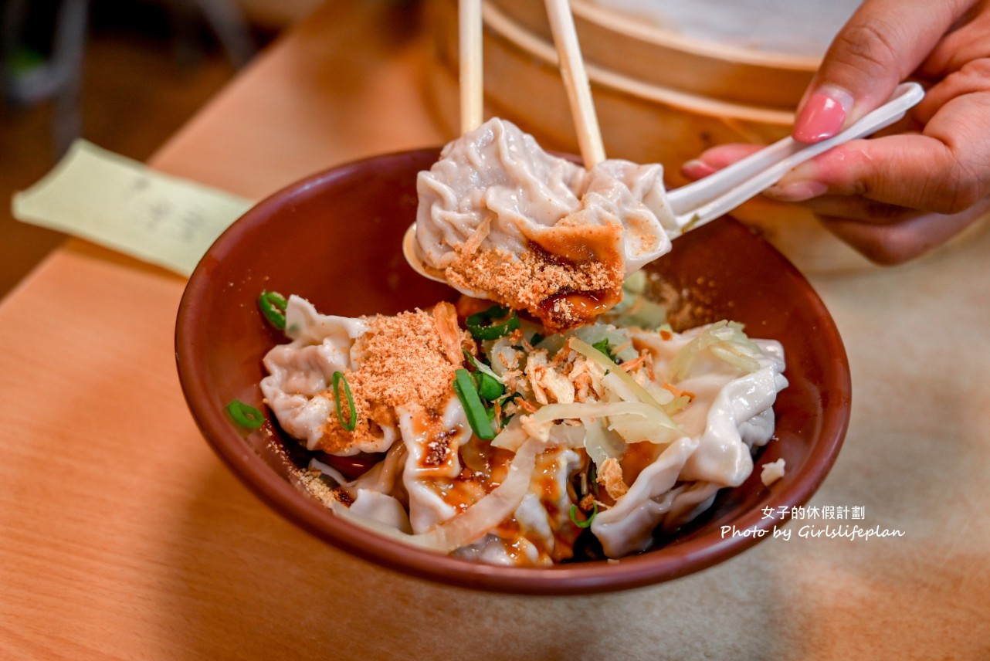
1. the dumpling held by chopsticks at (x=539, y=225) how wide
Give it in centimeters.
3.7
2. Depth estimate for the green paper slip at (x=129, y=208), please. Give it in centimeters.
36.5
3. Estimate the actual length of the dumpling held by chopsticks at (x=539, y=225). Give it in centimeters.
6.1
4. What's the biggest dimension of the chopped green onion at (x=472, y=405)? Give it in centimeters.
1.7
